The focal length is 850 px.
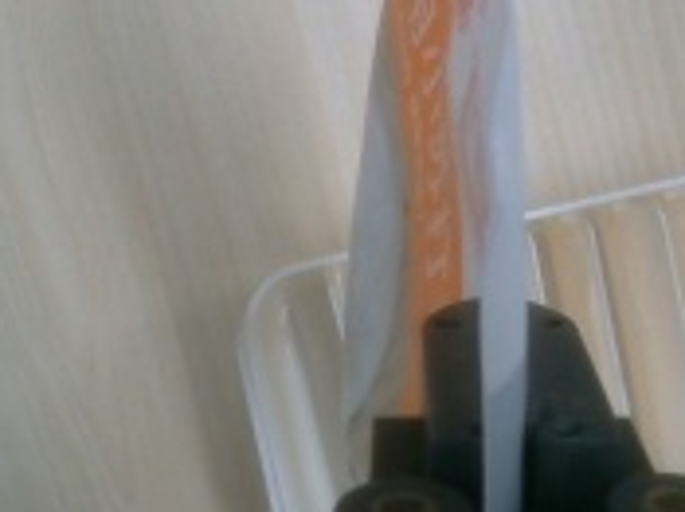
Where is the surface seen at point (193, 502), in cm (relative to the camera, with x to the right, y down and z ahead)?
(-6.6, 11.2, 38.5)

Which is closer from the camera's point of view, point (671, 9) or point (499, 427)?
point (499, 427)

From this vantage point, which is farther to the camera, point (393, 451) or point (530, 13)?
point (530, 13)

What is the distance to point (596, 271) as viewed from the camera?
1.166 feet

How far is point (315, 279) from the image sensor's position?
38.0 cm

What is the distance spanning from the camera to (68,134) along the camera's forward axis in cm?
37.5

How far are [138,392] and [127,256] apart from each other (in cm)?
6.1

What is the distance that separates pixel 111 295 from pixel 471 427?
1.042 ft

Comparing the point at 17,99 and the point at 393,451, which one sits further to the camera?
the point at 17,99

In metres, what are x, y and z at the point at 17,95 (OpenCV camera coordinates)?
(-0.135, -0.067, 0.373)

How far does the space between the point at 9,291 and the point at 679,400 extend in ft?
0.96

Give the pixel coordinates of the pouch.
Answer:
[448,134]

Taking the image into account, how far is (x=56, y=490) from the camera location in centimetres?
38.0

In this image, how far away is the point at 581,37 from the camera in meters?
0.39

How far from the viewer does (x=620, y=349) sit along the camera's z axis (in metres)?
0.36

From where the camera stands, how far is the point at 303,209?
1.258 ft

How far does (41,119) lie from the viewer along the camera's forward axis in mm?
374

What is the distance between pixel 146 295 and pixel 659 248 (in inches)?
8.73
